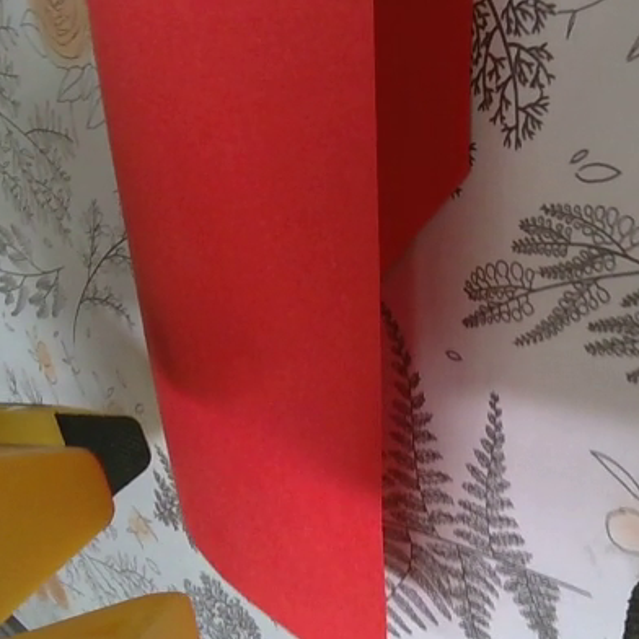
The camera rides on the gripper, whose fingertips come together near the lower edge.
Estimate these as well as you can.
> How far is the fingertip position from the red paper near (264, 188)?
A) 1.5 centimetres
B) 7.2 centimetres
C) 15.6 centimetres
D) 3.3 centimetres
B
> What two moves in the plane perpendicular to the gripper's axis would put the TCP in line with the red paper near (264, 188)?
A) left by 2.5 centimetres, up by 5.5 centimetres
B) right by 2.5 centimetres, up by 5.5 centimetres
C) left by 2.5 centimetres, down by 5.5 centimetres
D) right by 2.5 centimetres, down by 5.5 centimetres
A
